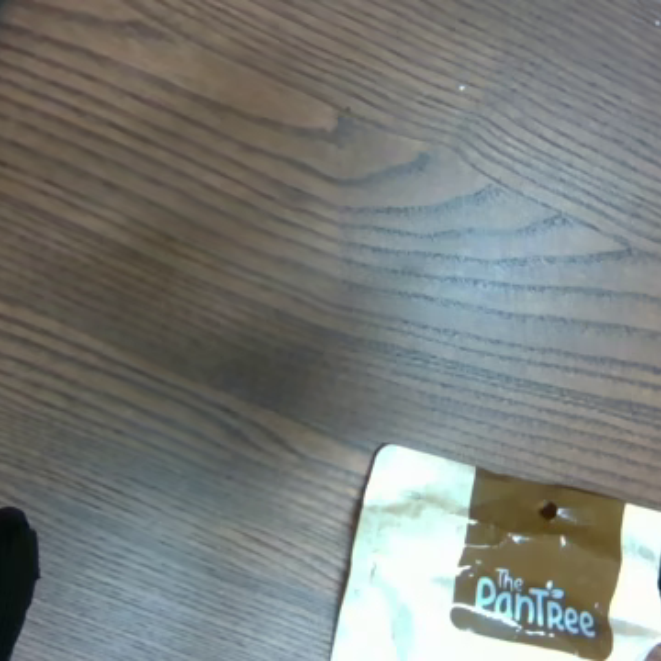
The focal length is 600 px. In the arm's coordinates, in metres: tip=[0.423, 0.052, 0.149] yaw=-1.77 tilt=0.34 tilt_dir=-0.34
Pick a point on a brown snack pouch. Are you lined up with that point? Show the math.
Brown snack pouch: pixel (507, 562)
Spot straight below the gripper: (318, 368)
Offset right in the image ≈ 0.084 m
Offset up in the image ≈ -0.087 m
Image right, in the arm's axes = (cos(yaw), sin(yaw)) = (cos(-1.77), sin(-1.77)) = (-0.198, -0.980)
Image up, in the arm's axes = (-sin(yaw), cos(yaw)) = (0.980, -0.198)
Move = offset right × image right + offset up × image up = 0.084 × (-0.198, -0.980) + (-0.087) × (0.980, -0.198) = (-0.102, -0.065) m
New position = tip + move = (0.423, 0.052) + (-0.102, -0.065) = (0.321, -0.013) m
Distance to move = √((-0.102)² + (-0.065)²) = 0.121 m
Lined up (within 0.02 m)? 0.121 ≥ 0.02, so no
